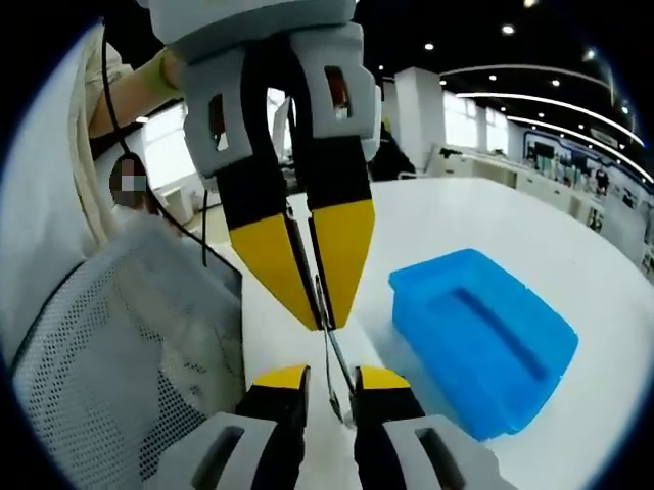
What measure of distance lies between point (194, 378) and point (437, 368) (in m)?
0.198

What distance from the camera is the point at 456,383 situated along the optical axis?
116 millimetres

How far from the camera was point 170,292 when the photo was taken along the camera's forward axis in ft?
0.524

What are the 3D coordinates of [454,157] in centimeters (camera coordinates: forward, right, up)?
(255.2, 184.8, 154.5)

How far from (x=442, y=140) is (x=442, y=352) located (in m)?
4.365

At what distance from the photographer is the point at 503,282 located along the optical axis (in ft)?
0.545

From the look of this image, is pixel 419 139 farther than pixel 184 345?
Yes

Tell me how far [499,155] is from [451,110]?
155.7 cm

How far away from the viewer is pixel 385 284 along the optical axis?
10.26 inches

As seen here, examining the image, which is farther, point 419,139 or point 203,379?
point 419,139

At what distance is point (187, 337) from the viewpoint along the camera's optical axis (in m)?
0.154

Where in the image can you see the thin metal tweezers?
(339, 360)

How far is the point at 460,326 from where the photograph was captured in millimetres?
183

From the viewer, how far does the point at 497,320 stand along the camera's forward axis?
172 millimetres

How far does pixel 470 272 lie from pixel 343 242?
0.695 feet

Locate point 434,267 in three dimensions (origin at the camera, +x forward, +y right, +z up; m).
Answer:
(0.200, 0.106, -0.007)

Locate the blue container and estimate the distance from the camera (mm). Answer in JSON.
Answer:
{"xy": [479, 342], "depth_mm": 161}

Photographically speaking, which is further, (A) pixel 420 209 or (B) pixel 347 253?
(A) pixel 420 209

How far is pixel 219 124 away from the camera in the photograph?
6.1cm
